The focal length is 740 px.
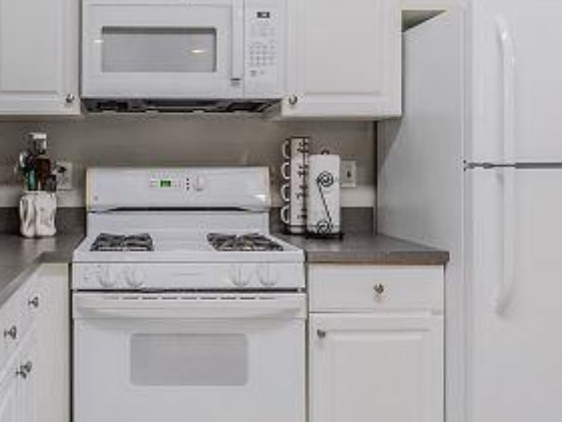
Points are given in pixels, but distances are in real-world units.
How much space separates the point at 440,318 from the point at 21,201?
154 cm

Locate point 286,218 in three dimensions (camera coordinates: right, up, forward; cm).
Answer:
(1, -3, 295)

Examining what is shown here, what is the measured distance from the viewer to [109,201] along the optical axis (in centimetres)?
280

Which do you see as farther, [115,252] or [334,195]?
[334,195]

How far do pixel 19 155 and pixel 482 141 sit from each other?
172 centimetres

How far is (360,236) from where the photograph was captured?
295cm

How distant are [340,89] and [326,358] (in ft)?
3.17

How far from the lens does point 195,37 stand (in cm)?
250

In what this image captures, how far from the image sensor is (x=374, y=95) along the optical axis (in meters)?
2.76

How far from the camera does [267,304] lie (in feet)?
7.57

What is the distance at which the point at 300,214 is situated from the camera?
9.57ft

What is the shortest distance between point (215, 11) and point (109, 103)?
1.68ft

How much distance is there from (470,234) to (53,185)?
1496mm

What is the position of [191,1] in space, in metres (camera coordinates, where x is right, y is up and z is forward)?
(-0.31, 0.72, 2.51)

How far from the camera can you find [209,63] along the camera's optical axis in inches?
99.0

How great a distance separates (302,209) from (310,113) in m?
0.40

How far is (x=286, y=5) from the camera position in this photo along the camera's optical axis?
264 centimetres

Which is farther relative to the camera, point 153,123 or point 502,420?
point 153,123

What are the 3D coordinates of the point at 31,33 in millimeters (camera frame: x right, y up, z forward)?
(-892, 639, 2518)

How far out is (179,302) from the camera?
2252 mm
